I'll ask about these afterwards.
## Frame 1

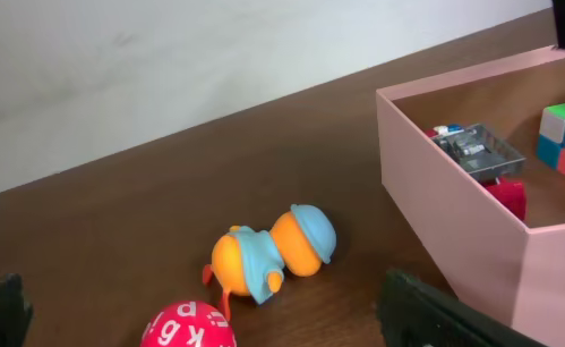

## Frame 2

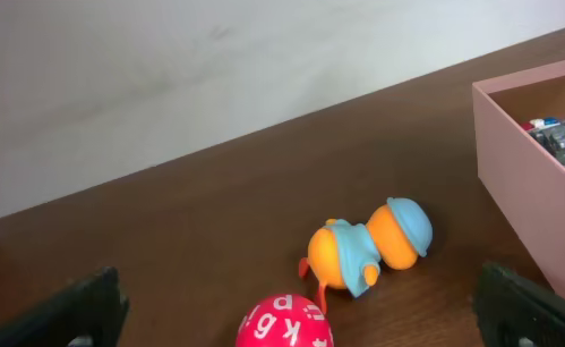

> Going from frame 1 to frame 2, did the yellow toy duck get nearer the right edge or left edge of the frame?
right edge
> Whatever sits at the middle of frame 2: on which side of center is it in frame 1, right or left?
left
